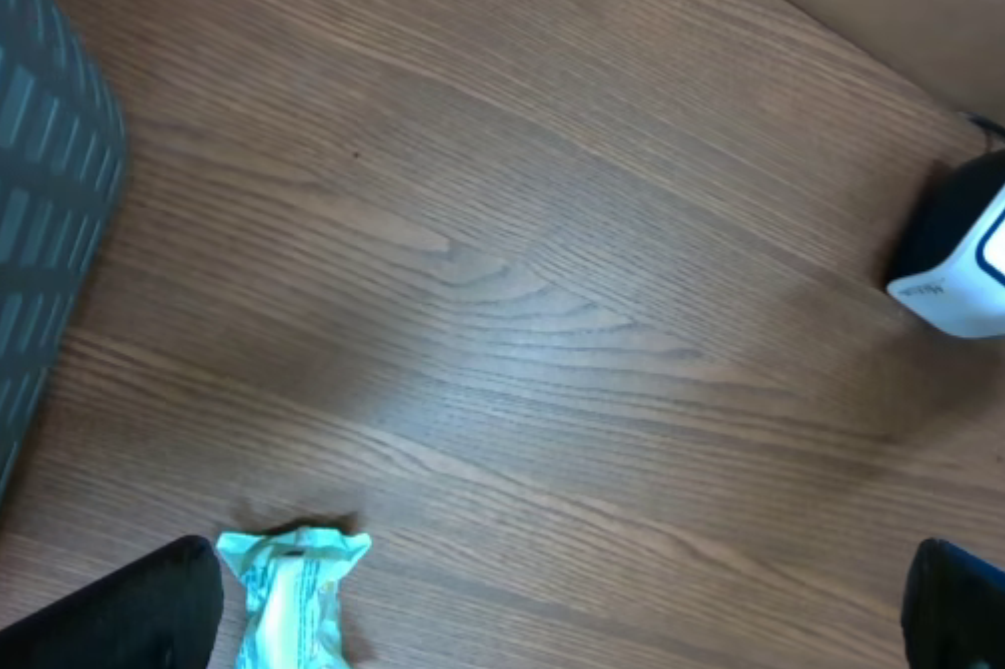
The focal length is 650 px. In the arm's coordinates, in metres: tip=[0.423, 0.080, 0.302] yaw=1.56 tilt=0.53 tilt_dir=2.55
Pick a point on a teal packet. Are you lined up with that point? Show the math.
Teal packet: at (290, 566)
Spot straight below the gripper: (395, 391)
Offset right in the picture: about -0.057 m
Offset up in the picture: about -0.088 m
Picture right, in the arm's axes = (cos(yaw), sin(yaw)) = (cos(1.56), sin(1.56)) = (0.011, 1.000)
Picture up, in the arm's axes = (-sin(yaw), cos(yaw)) = (-1.000, 0.011)
Move = offset right * picture right + offset up * picture up = -0.057 * (0.011, 1.000) + (-0.088) * (-1.000, 0.011) = (0.087, -0.058) m
Goal = tip + move = (0.423, 0.080) + (0.087, -0.058) = (0.510, 0.022) m
Length of the move = sqrt(0.087^2 + (-0.058)^2) = 0.105 m
Lined up (within 0.02 m)? 0.105 >= 0.02, so no
